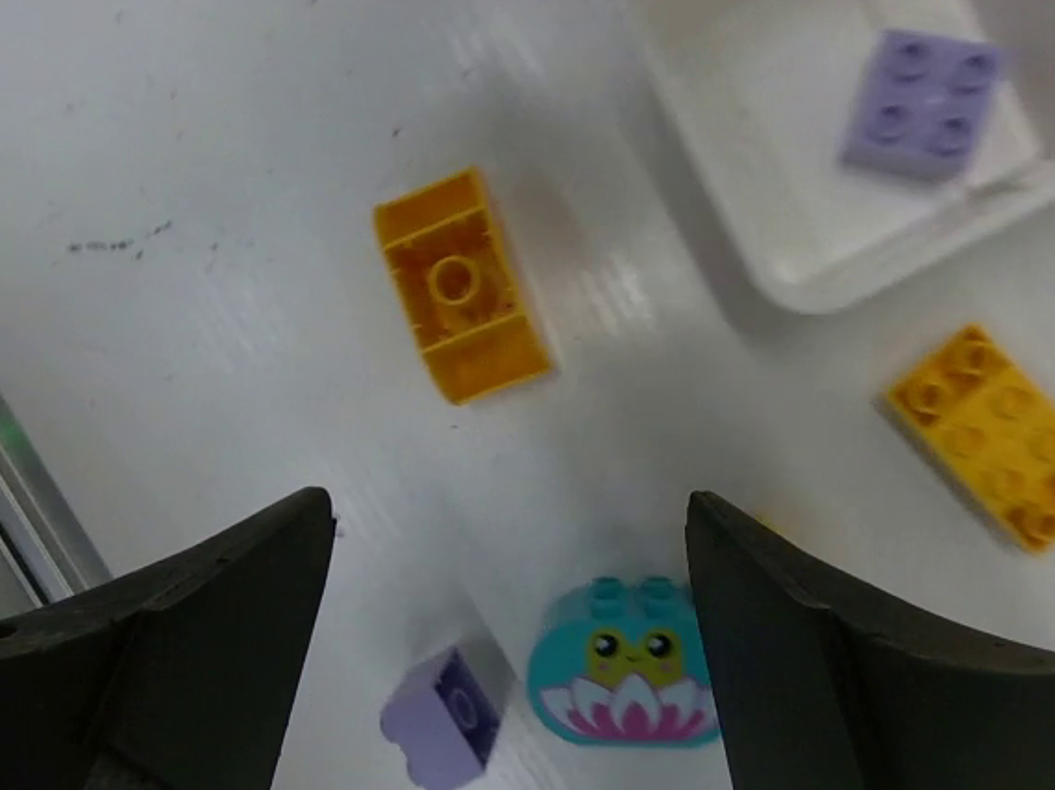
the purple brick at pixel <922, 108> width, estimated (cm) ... 3
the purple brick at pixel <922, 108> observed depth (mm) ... 193
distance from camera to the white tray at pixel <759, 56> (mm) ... 216
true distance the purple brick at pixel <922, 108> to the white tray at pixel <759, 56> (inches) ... 2
